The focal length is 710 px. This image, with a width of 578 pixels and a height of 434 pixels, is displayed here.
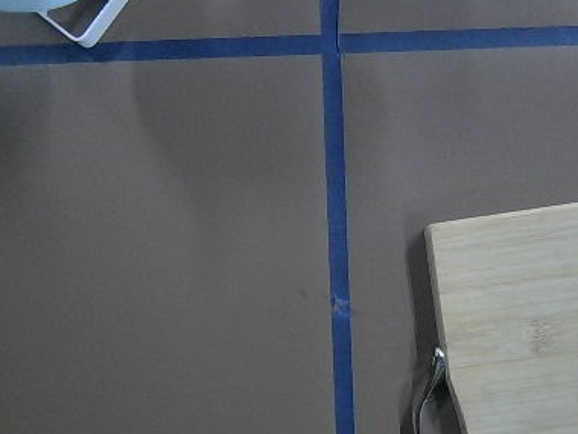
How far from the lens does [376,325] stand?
358mm

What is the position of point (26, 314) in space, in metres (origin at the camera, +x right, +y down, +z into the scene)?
(-0.133, 0.050, 0.371)

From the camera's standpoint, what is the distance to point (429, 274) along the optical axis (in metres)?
0.356

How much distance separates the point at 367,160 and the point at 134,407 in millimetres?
174

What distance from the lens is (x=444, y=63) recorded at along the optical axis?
36.1 cm

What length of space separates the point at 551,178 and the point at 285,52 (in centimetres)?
15.0

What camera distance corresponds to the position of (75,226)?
371 mm

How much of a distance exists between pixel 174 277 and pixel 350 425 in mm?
118

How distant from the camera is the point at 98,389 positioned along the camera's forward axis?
367mm

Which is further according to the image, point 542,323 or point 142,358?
point 142,358

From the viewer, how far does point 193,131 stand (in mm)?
369

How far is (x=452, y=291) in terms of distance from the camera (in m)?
0.343

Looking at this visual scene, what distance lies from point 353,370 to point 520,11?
20.1cm

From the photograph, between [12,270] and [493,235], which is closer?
[493,235]

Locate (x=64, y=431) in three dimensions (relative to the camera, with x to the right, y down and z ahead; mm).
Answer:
(-115, 110, 367)

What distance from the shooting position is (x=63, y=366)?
0.369 metres

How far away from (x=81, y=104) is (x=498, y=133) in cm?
21.2

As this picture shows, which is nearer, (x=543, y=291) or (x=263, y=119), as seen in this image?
(x=543, y=291)

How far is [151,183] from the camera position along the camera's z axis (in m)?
0.370

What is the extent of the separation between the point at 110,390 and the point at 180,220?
95 millimetres

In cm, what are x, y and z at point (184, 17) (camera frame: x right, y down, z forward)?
(-5.2, -10.0, 37.2)
